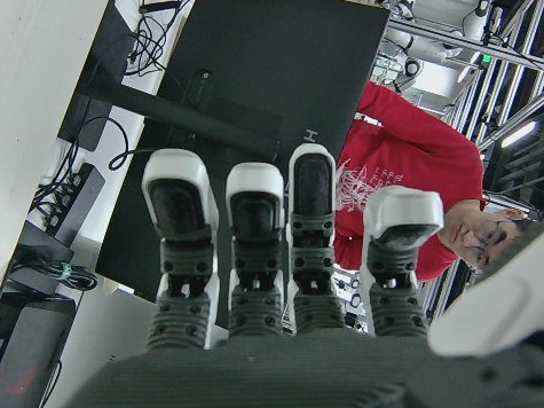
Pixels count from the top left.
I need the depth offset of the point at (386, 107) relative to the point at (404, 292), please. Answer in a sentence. Seen from the camera, the point at (386, 107) lies further off than the point at (404, 292) by about 1.064 m.
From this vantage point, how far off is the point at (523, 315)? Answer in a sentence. In this image, the depth of the point at (523, 315) is roughly 0.094 m.
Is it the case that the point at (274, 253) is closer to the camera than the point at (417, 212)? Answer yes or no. No.
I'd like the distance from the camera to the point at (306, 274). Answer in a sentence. The point at (306, 274) has a depth from the camera of 0.207 m.
